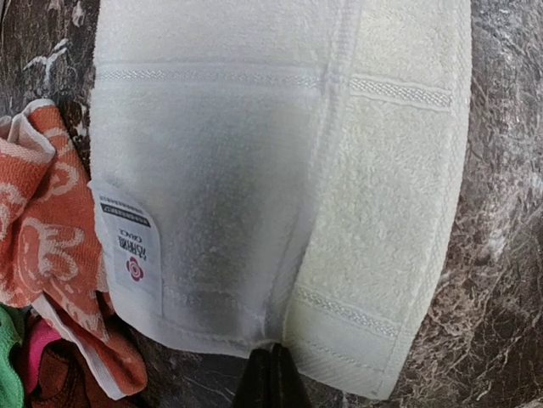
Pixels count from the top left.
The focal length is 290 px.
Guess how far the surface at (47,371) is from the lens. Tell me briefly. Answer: Roughly 0.165 m from the viewpoint.
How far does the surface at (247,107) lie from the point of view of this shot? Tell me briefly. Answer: The surface at (247,107) sits about 0.089 m away.
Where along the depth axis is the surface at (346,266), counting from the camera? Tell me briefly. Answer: 0.090 m.
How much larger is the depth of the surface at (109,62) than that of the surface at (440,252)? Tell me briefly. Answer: The surface at (109,62) sits 0.021 m further back.
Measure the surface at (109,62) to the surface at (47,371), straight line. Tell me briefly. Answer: That's roughly 0.234 m.
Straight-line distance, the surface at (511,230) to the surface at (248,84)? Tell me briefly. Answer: The distance is about 0.101 m.
